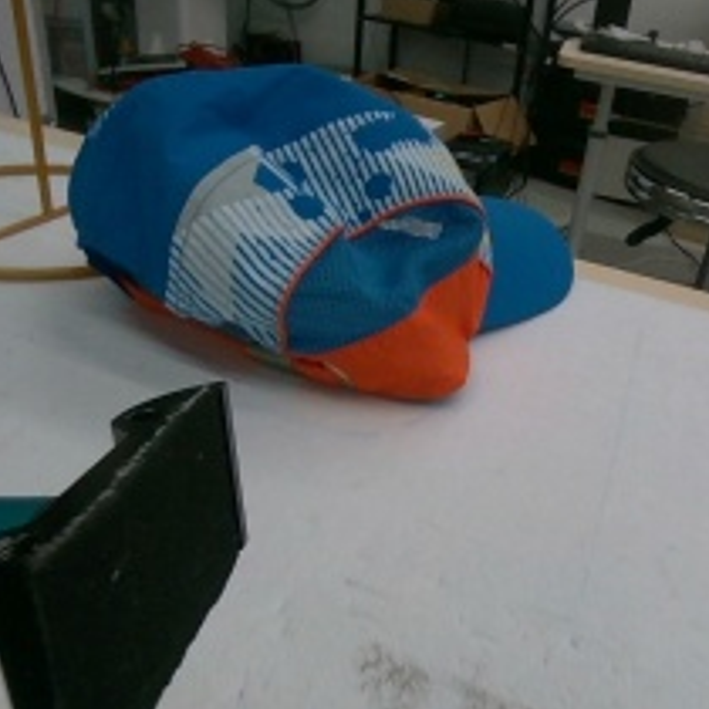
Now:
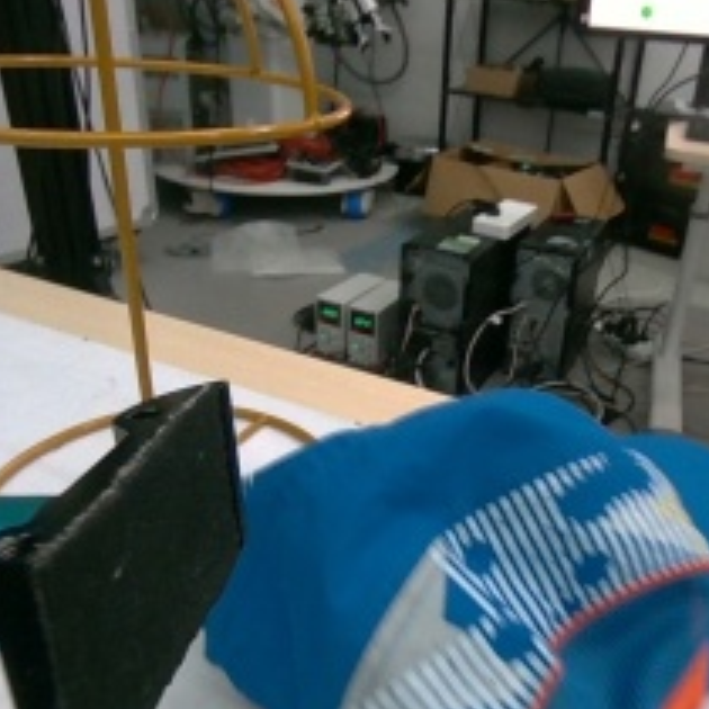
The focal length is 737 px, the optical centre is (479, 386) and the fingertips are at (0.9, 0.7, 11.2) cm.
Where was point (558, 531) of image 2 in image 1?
[353, 157]
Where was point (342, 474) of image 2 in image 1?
[182, 88]
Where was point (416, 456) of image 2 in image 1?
[242, 89]
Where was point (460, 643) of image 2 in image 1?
[266, 197]
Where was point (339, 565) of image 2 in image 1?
[176, 138]
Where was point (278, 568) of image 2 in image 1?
[132, 152]
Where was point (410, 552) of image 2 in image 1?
[234, 145]
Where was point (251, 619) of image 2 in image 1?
[112, 199]
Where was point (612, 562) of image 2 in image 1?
[394, 182]
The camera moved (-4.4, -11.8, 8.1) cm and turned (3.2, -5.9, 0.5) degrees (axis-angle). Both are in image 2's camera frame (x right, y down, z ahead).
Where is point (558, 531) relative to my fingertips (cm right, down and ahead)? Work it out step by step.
Match in image 1: (353, 157)
Lens distortion: small
Without the rotation = (353, 157) rotated by (-3.2, 5.9, -0.5) degrees = (430, 205)
Parallax in y = 205 - 531 = -326 px
Pixels from centre = 205 - 386 = -181 px
Depth = (focal length · move down - pixels from centre · move ahead) / parallax = (737 · (-11.8) - (-181) · 8.1) / (-326) = (-8696.6 - (-1466.1)) / (-326) = -7230.5 / (-326) = 22.2 cm
Right of the camera = (x - centre x) · depth / focal length = (558 - 479) · 22.2 / 737 = 2.4 cm
Down from the camera = (y - centre y) · depth / focal length = (531 - 386) · 22.2 / 737 = 4.4 cm
Offset = (right, down, depth) - fingertips = (2.4, 4.4, 22.2) - (0.9, 0.7, 11.2) = (1.5, 3.7, 11.0) cm
Is that point where the fingertips would close? no
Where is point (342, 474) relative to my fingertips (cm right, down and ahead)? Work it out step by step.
Match in image 1: (182, 88)
Lens distortion: small
Without the rotation = (182, 88) rotated by (-3.2, 5.9, -0.5) degrees = (270, 146)
Parallax in y = 146 - 474 = -328 px
Pixels from centre = 146 - 386 = -240 px
Depth = (focal length · move down - pixels from centre · move ahead) / parallax = (737 · (-11.8) - (-240) · 8.1) / (-328) = (-8696.6 - (-1944)) / (-328) = -6752.6 / (-328) = 20.6 cm
Right of the camera = (x - centre x) · depth / focal length = (342 - 479) · 20.6 / 737 = -3.8 cm
Down from the camera = (y - centre y) · depth / focal length = (474 - 386) · 20.6 / 737 = 2.5 cm
Offset = (right, down, depth) - fingertips = (-3.8, 2.5, 20.6) - (0.9, 0.7, 11.2) = (-4.7, 1.8, 9.4) cm
Is that point where the fingertips would close? no
